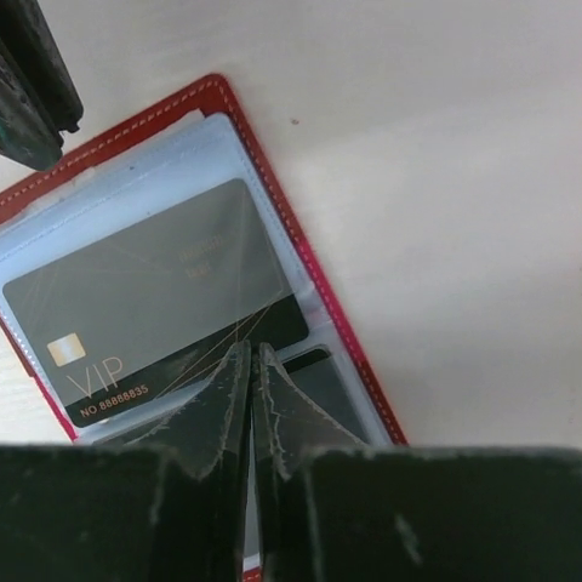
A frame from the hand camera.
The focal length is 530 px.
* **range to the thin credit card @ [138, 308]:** 168 mm.
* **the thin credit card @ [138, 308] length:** 86 mm.
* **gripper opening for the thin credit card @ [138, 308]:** 53 mm.
